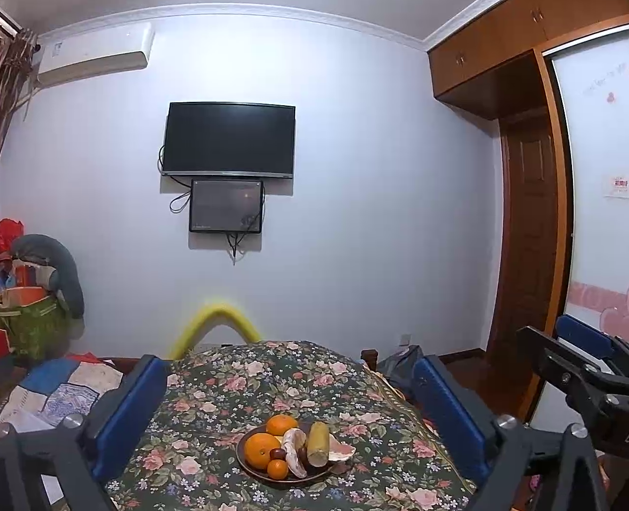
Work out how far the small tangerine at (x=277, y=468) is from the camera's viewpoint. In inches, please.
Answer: 14.9 inches.
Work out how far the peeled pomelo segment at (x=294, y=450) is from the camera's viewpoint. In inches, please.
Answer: 16.4 inches.
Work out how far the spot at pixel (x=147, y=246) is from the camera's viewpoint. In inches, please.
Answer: 58.8 inches.
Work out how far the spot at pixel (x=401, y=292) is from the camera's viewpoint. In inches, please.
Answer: 77.6 inches.
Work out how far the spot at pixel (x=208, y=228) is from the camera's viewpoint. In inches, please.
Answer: 59.6 inches.
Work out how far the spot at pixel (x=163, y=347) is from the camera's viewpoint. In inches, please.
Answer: 61.2 inches.
